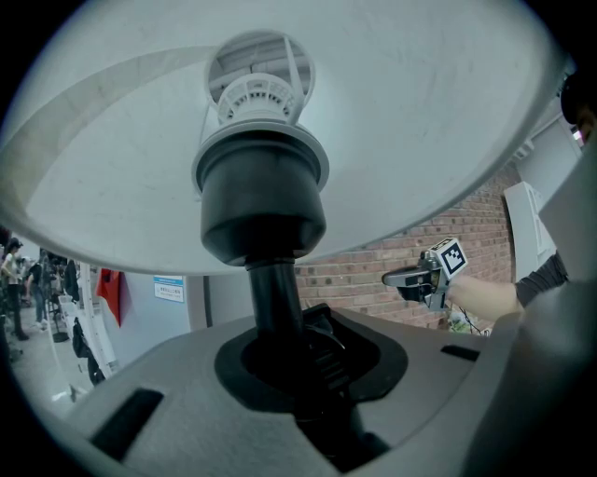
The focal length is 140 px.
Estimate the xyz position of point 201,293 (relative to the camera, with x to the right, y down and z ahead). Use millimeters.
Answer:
(-150, 82, 178)

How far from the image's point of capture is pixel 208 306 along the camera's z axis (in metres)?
0.194

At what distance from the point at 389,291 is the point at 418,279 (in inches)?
21.13

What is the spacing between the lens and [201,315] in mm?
165

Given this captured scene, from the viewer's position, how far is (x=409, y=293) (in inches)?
10.92

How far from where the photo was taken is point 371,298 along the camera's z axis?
68.3cm

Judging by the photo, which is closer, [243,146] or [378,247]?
[243,146]

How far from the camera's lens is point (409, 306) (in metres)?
0.650

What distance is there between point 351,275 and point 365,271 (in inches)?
3.11

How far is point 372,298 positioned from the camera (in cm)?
68.2

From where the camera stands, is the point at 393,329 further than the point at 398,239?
No

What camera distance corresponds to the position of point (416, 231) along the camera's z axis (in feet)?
2.303

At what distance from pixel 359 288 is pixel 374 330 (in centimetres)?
71.4

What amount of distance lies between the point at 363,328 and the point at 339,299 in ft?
2.303

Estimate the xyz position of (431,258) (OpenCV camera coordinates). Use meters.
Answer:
(0.283, 0.044, 0.244)

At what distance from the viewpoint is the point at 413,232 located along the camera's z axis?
70.4cm
